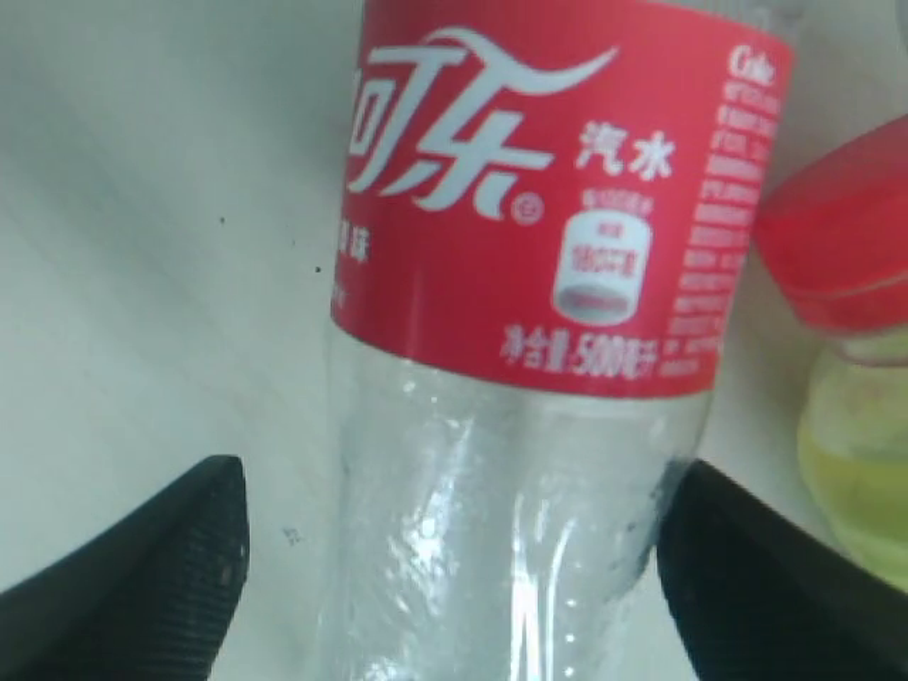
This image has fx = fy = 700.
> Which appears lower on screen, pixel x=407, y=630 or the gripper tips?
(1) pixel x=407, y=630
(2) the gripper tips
(1)
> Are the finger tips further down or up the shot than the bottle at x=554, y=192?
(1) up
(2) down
(2)
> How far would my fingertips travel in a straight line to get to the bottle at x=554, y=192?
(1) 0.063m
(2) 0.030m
(1)
